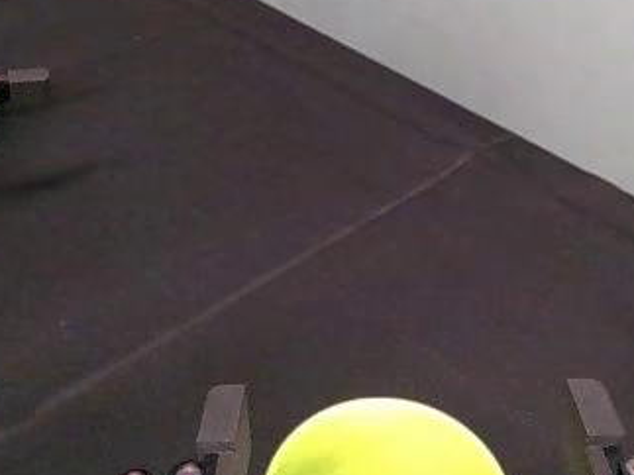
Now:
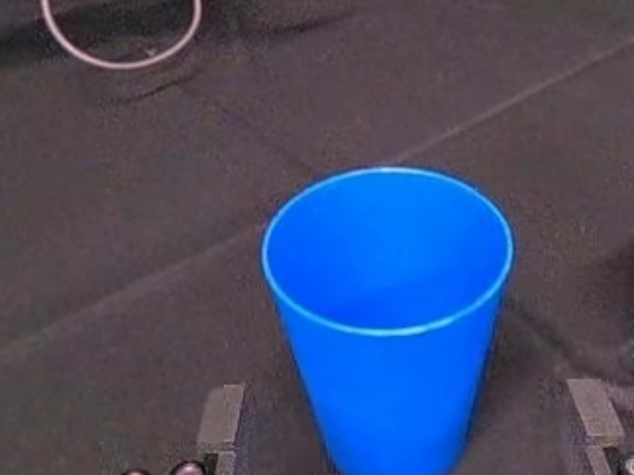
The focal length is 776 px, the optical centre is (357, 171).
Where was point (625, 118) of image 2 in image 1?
[353, 319]
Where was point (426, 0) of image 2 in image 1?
[182, 151]
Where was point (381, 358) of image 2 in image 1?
out of view
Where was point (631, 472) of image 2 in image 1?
on the gripper
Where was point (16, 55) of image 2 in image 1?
out of view
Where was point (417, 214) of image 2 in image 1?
out of view
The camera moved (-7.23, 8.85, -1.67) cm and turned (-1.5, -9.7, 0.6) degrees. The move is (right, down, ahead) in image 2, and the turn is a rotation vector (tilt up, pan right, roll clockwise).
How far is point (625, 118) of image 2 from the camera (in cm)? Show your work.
Match in image 1: (353, 319)
Lens distortion: small
With the camera's turn undone = (353, 319) rotated by (1.5, 9.7, -0.6) degrees = (487, 299)
Shift in y = 299 - 118 = 181 px
Pixels from centre = 299 - 171 = 128 px
Depth = (focal length · move down - pixels from centre · move ahead) / shift = (776 · 8.85 - 128 · (-1.67)) / 181 = (6867.6 - (-213.76)) / 181 = 7081.36 / 181 = 39.1 cm
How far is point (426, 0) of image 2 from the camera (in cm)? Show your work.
Match in image 1: (182, 151)
Lens distortion: small
With the camera's turn undone = (182, 151) rotated by (1.5, 9.7, -0.6) degrees = (316, 132)
Shift in y = 132 - 0 = 132 px
Pixels from centre = 132 - 171 = -39 px
Depth = (focal length · move down - pixels from centre · move ahead) / shift = (776 · 8.85 - (-39) · (-1.67)) / 132 = (6867.6 - 65.13) / 132 = 6802.47 / 132 = 51.5 cm
